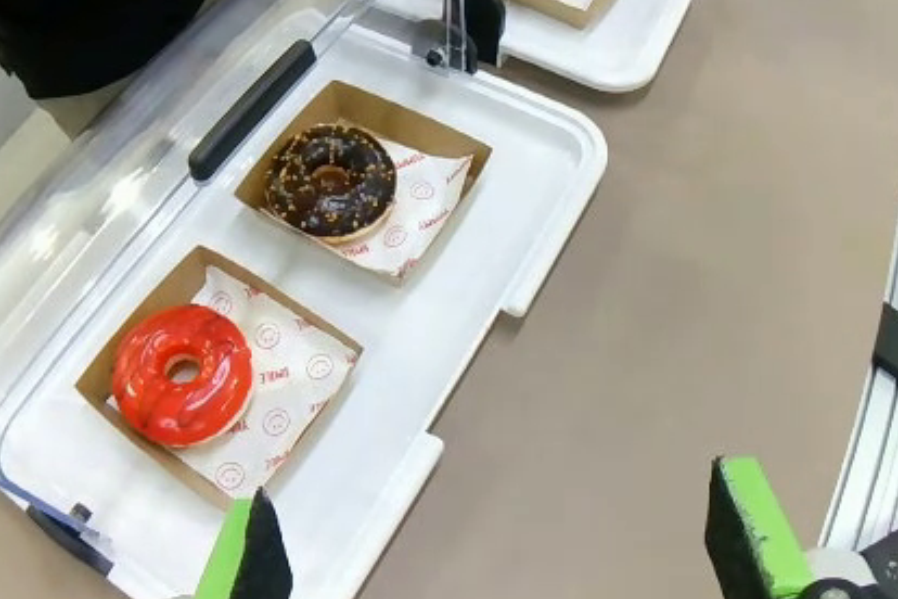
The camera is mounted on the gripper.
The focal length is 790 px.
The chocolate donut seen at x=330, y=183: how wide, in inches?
3.6 inches.
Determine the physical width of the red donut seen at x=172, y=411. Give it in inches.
3.4 inches.
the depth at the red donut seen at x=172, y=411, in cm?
45.5 centimetres.
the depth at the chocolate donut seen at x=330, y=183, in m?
0.563 metres.
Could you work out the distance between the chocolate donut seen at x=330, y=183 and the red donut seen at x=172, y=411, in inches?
8.0 inches.
